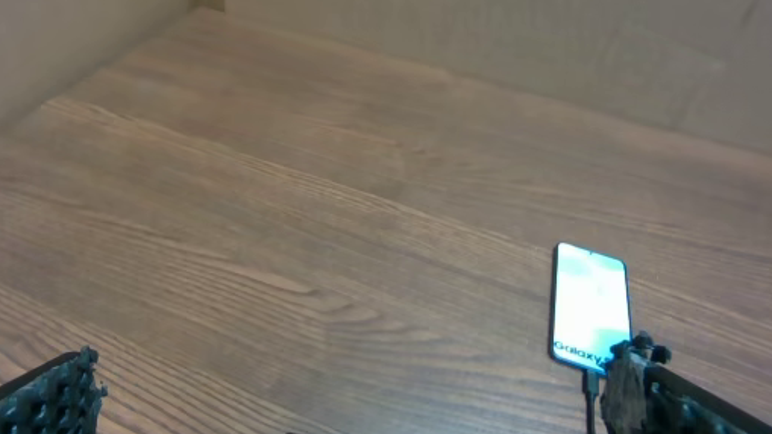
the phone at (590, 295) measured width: 8.0 centimetres.
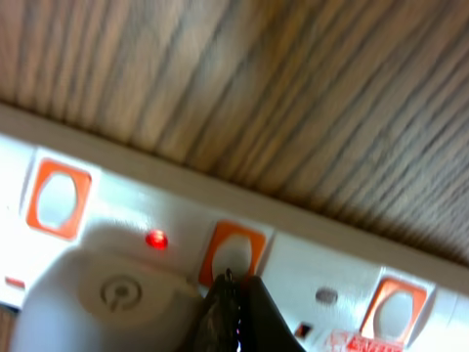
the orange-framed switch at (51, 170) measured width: 1.5 centimetres.
